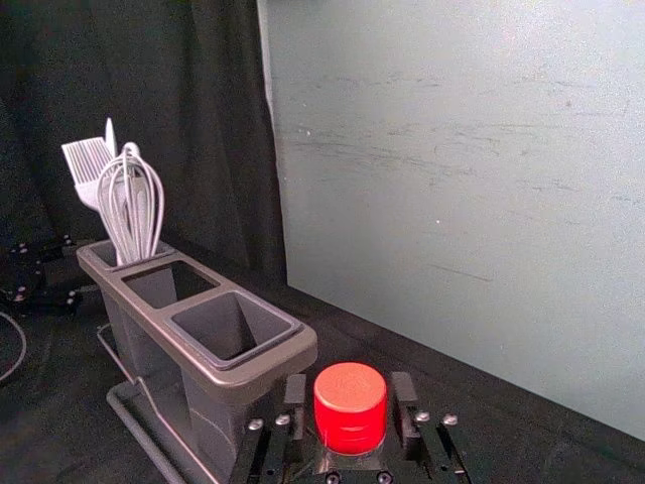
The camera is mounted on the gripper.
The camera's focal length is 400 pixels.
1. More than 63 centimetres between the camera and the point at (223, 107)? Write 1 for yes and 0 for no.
1
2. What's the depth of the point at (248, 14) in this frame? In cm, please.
83.4 centimetres.
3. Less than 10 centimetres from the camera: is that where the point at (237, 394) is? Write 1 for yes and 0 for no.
0
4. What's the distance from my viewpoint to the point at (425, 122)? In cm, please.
About 68.5 centimetres.
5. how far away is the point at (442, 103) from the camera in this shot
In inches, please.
Looks like 25.8 inches.
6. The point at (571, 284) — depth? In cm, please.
Close to 61.1 centimetres.
